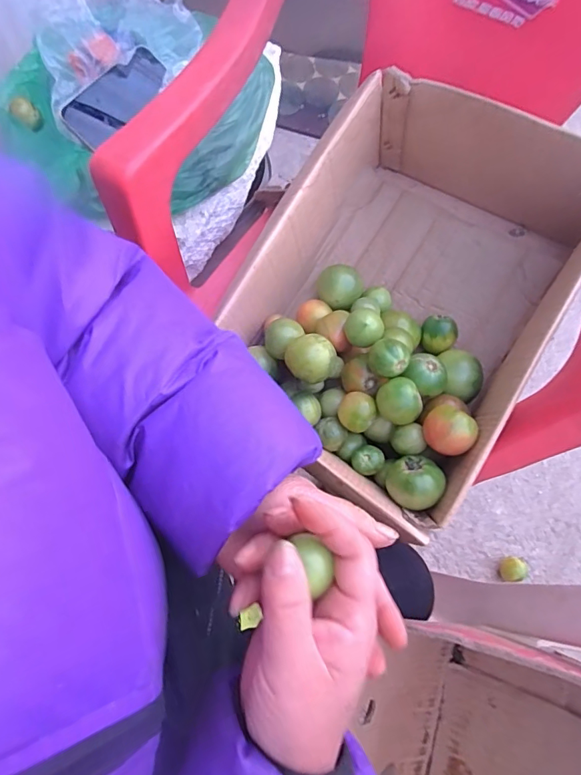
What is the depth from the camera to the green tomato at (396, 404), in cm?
48.3
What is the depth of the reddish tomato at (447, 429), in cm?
46.5
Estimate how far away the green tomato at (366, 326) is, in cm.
51.3
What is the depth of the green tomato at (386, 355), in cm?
49.2
